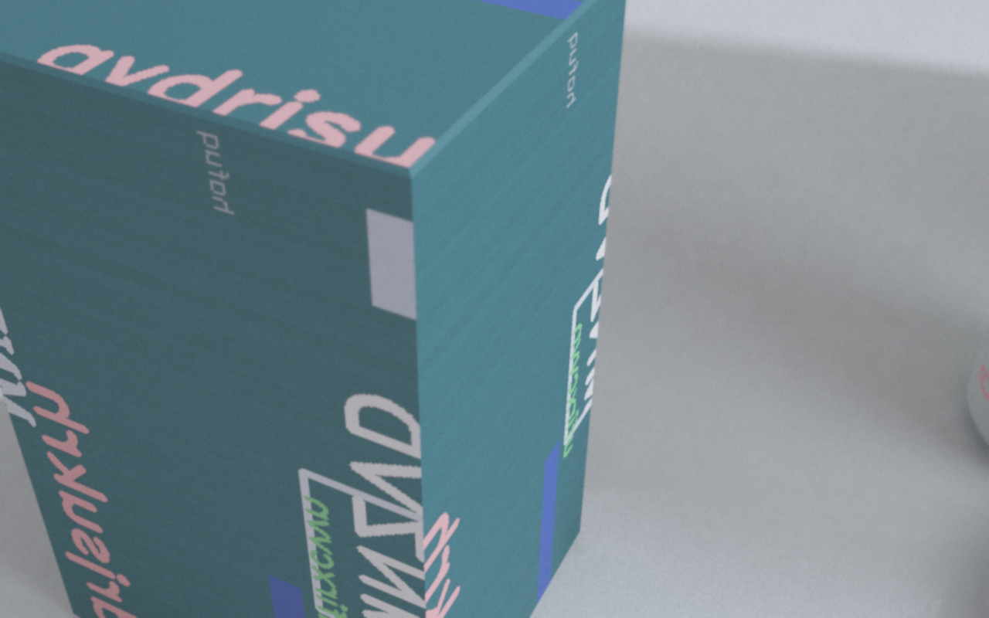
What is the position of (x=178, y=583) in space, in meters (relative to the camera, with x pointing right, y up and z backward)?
(-0.055, -0.047, -0.209)

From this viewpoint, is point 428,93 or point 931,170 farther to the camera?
point 931,170

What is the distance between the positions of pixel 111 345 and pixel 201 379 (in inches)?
0.64

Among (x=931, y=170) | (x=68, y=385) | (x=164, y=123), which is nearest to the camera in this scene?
(x=164, y=123)

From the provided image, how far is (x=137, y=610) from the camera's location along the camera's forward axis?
8.74 inches

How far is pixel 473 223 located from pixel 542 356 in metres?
0.05

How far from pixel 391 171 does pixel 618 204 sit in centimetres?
22.6

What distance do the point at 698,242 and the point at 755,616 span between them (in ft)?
0.42

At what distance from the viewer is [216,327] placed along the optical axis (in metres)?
0.16

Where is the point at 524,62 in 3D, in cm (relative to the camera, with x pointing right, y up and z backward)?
(0.4, 3.1, -15.3)

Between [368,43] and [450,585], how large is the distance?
0.08 m

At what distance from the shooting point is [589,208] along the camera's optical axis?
19.4 centimetres

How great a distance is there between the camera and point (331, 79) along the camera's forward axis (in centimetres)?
14.8

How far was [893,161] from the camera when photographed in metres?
0.38

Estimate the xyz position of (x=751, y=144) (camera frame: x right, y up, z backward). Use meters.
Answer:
(0.081, 0.052, -0.381)

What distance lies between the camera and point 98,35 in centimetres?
15.7

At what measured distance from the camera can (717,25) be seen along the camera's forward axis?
44.9 cm

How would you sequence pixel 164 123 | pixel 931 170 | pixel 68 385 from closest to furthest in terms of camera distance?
pixel 164 123
pixel 68 385
pixel 931 170

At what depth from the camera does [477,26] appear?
0.16 meters

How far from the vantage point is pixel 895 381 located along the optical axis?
294mm

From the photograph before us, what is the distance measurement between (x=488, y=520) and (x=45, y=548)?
10.8cm

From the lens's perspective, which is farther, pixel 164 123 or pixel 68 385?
pixel 68 385
